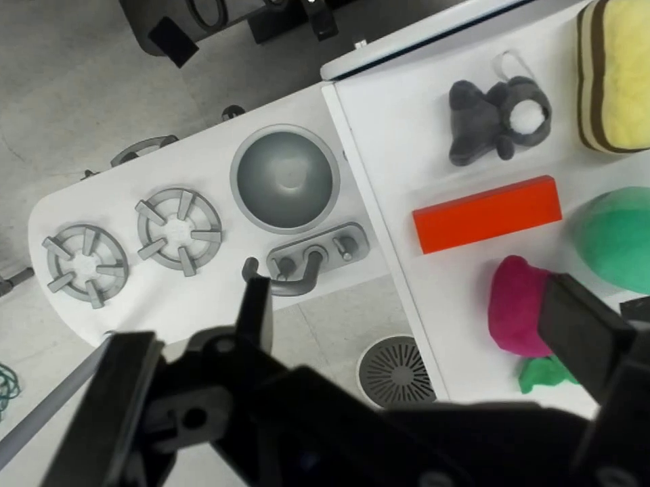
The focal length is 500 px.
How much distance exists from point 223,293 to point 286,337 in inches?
20.92

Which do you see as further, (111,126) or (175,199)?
(111,126)

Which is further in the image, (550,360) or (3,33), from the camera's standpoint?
(3,33)

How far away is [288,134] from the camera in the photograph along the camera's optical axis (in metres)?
0.708

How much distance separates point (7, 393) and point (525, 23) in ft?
5.429

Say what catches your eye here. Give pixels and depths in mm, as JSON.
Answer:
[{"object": "beetroot plushy", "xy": [516, 308], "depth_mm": 319}, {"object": "red block", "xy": [488, 215], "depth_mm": 328}, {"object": "green plush ball", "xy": [645, 239], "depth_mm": 283}, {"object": "grey plush animal", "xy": [475, 124], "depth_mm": 296}, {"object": "yellow striped plush", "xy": [638, 74], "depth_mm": 267}, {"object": "sink", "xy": [285, 178], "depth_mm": 762}]

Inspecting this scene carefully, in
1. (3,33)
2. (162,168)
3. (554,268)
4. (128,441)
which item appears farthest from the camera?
(3,33)

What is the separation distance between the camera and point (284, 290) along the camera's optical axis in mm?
611

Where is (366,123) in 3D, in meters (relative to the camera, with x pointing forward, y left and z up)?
(0.328, -0.027, 0.079)

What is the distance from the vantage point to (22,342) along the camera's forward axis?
1.385 metres

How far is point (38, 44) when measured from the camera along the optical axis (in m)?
1.131

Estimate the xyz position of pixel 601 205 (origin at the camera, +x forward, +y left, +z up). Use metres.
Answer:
(0.307, -0.169, 0.023)

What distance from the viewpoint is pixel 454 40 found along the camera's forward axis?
30.7 cm

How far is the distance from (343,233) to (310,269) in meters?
0.087

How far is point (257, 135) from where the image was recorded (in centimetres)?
71.0

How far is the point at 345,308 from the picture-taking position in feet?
4.144

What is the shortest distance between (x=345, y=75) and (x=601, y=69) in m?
0.146

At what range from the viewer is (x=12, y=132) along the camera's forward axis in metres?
1.200
